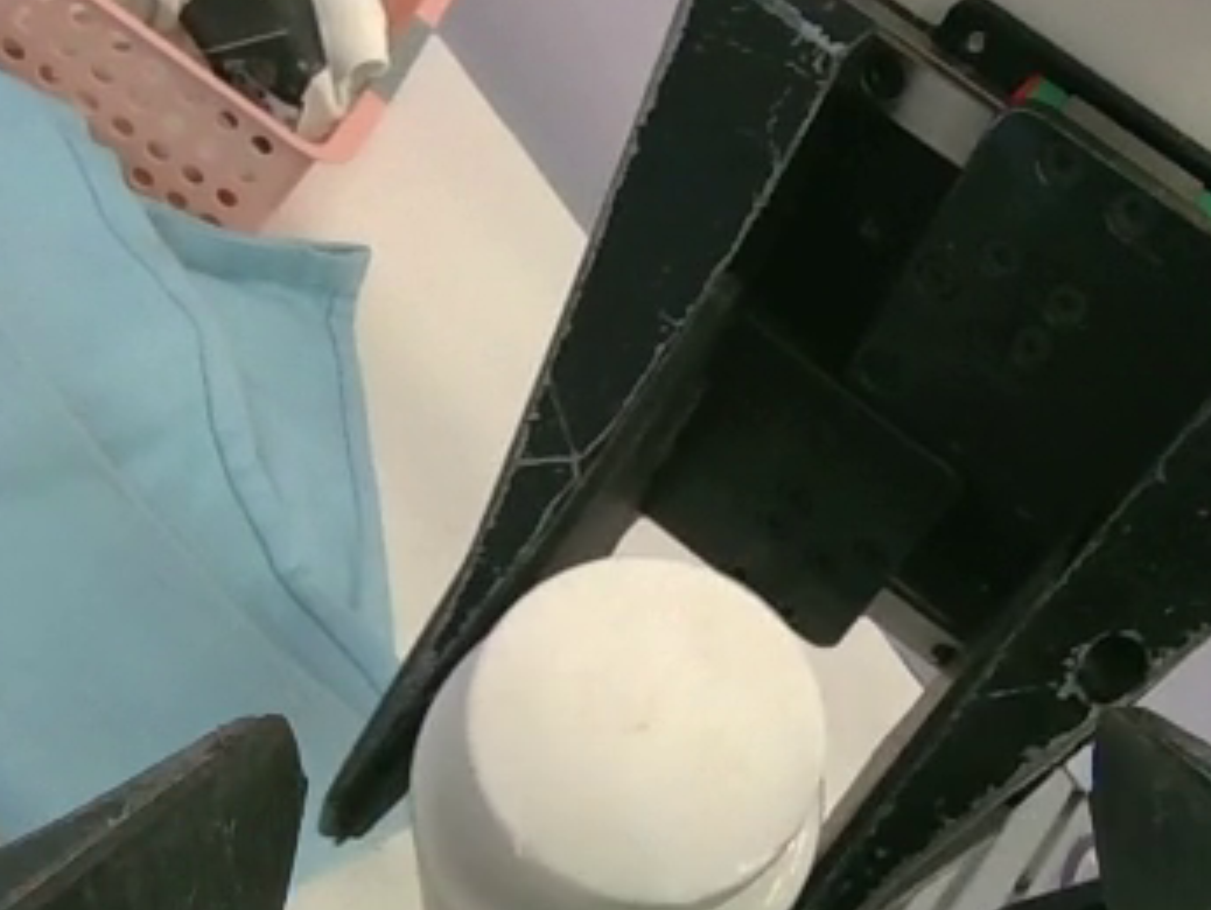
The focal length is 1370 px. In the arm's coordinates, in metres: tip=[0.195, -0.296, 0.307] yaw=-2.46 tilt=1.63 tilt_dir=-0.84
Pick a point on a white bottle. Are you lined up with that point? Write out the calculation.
White bottle: pixel (614, 778)
Spot straight below the gripper: (688, 741)
Gap right in the picture: about -0.010 m
Gap up in the picture: about -0.009 m
Picture right, in the arm's axes = (cos(yaw), sin(yaw)) = (cos(-2.46), sin(-2.46)) = (-0.777, -0.630)
Picture up, in the arm's axes = (-sin(yaw), cos(yaw)) = (0.630, -0.777)
Move = gap right * picture right + gap up * picture up = -0.010 * (-0.777, -0.630) + (-0.009) * (0.630, -0.777) = (0.002, 0.013) m
Goal = tip + move = (0.195, -0.296) + (0.002, 0.013) = (0.197, -0.283) m
Distance to move = sqrt(0.002^2 + 0.013^2) = 0.013 m
Lined up (within 0.02 m)? 0.013 < 0.02, so yes
